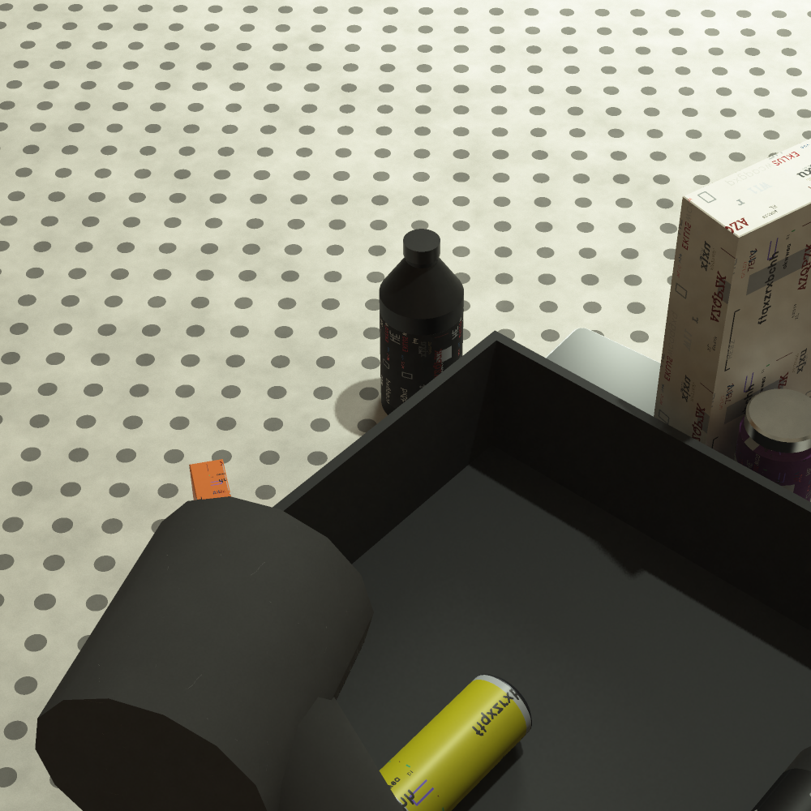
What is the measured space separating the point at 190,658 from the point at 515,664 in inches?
27.18

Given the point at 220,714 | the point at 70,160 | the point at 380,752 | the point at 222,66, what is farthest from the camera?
the point at 222,66

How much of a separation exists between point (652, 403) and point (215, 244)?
1.508ft

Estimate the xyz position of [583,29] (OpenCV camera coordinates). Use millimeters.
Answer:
(201, -424, 1944)

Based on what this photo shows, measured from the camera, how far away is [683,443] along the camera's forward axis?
1291mm

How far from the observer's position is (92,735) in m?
0.630

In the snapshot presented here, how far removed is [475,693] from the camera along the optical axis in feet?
3.945

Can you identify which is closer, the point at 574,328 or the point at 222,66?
the point at 574,328

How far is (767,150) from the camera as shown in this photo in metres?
1.772

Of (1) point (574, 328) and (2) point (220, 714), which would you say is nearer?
(2) point (220, 714)

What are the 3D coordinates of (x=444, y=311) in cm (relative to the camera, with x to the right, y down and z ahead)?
(3.2, -7.6, 139.6)

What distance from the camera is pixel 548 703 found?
4.133 feet

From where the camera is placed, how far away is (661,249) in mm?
1653

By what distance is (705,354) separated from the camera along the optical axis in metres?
1.282

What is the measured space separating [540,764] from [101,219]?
75.2 centimetres

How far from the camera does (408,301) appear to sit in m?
1.391

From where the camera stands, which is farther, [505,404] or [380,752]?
[505,404]

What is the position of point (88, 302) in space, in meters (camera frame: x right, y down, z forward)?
(-0.294, -0.096, 1.599)

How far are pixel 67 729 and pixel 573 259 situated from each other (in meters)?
1.079

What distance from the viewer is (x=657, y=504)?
4.430 feet

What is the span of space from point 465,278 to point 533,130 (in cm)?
25.5

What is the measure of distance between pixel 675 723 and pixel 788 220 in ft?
1.211

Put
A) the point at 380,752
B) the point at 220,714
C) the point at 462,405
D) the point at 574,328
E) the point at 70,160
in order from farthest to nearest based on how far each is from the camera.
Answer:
1. the point at 70,160
2. the point at 574,328
3. the point at 462,405
4. the point at 380,752
5. the point at 220,714
